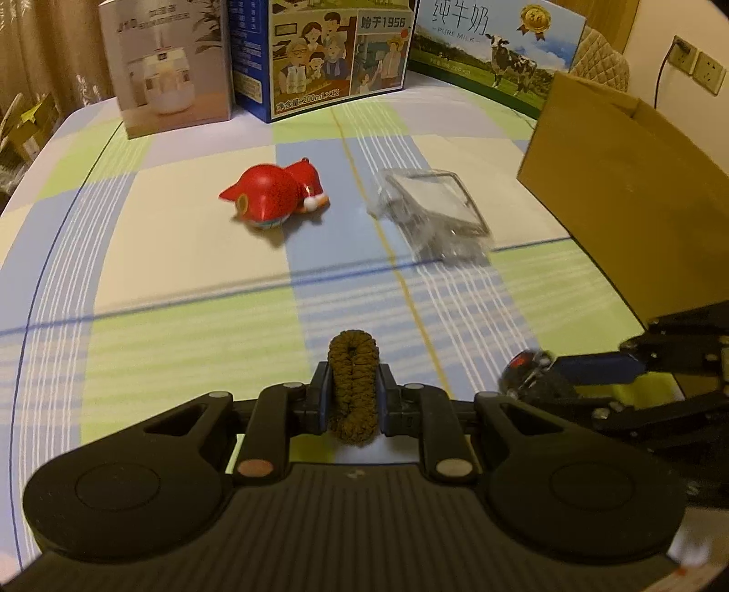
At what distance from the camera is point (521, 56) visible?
1.232 feet

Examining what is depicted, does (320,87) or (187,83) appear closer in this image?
(187,83)

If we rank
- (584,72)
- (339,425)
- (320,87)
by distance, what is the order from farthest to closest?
(584,72)
(320,87)
(339,425)

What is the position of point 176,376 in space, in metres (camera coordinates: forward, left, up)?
(0.168, 0.101, -0.049)

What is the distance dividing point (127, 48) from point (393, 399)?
39.3 centimetres

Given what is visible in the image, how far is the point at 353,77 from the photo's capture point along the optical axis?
35.8cm

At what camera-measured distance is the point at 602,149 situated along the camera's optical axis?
0.206 meters

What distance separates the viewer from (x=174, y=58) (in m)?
0.253

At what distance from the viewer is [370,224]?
25.1 centimetres

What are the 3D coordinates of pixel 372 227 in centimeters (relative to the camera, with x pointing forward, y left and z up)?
(25.0, -1.2, 4.7)

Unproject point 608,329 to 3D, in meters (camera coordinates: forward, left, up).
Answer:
(0.214, -0.199, -0.031)

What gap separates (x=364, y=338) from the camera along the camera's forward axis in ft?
0.543

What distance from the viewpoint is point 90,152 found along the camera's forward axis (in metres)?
0.294

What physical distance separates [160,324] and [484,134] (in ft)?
1.307

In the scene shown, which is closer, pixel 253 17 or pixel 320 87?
pixel 253 17

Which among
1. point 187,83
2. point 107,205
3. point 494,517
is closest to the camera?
point 494,517

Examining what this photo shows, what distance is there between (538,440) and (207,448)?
0.250ft

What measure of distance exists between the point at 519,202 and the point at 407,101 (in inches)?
8.55

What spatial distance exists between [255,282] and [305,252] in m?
0.041

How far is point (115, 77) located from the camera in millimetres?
241

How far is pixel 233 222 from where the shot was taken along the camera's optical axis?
241mm

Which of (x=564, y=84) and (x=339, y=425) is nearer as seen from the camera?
(x=339, y=425)

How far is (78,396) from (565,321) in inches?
13.03
